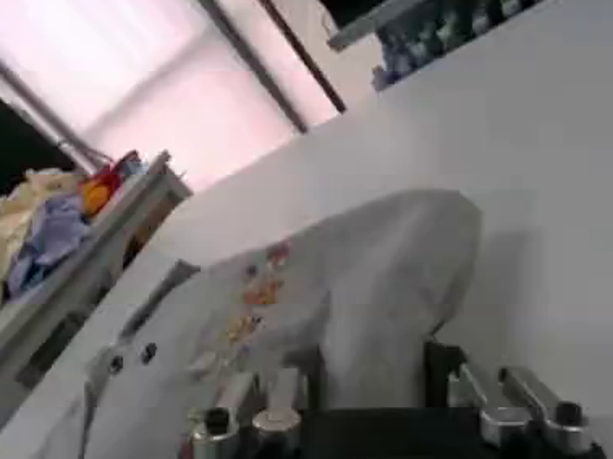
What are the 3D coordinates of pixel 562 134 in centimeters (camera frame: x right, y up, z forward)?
(14.0, 5.2, 28.2)

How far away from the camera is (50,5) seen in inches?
95.16

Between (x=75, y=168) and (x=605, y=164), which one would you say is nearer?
(x=605, y=164)

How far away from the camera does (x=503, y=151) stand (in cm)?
30.9

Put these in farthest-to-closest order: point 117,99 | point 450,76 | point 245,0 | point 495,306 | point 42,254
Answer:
point 117,99
point 245,0
point 42,254
point 450,76
point 495,306

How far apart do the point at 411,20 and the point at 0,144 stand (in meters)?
1.07

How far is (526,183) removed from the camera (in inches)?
10.71

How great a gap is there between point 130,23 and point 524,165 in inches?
93.07

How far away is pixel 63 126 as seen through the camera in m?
2.90

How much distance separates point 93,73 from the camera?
2.59 metres

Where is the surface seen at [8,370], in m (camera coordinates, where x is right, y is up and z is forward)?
(-0.501, -0.241, 0.949)

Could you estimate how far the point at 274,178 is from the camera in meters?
0.55

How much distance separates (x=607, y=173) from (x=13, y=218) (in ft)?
3.74

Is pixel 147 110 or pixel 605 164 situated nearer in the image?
pixel 605 164

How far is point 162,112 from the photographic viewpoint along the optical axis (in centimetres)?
260.1

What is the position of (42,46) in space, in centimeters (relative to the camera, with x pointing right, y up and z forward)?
(-118.9, 83.0, 258.5)

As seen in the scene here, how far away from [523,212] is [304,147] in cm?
32.9

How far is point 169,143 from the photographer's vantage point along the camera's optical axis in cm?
271.5

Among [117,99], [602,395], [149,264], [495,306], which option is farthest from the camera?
[117,99]

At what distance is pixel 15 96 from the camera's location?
2.85 meters

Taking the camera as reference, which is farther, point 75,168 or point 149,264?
point 75,168

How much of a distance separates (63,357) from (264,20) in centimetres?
179.3

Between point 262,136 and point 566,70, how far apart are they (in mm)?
2207
